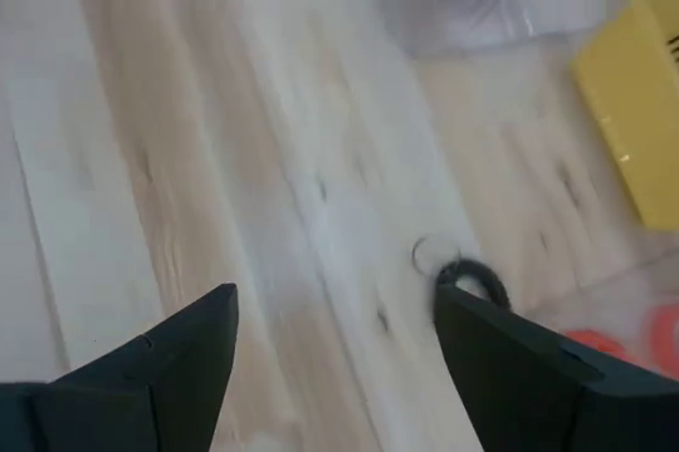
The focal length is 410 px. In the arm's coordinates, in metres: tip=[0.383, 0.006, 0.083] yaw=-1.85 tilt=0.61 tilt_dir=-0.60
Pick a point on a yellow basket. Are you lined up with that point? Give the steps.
Yellow basket: at (636, 68)
Going straight down, the gripper lands at: (277, 307)
Offset right in the image: about 0.203 m
Offset up in the image: about 0.138 m
Image right, in the arm's axes = (cos(yaw), sin(yaw)) = (cos(-1.85), sin(-1.85)) = (-0.276, -0.961)
Image up, in the arm's axes = (-sin(yaw), cos(yaw)) = (0.961, -0.276)
Move = offset right * image right + offset up * image up = 0.203 * (-0.276, -0.961) + 0.138 * (0.961, -0.276) = (0.077, -0.233) m
Goal = tip + move = (0.383, 0.006) + (0.077, -0.233) = (0.460, -0.227) m
Length of the move = sqrt(0.077^2 + (-0.233)^2) = 0.245 m
Lined up (within 0.02 m)? 0.245 >= 0.02, so no
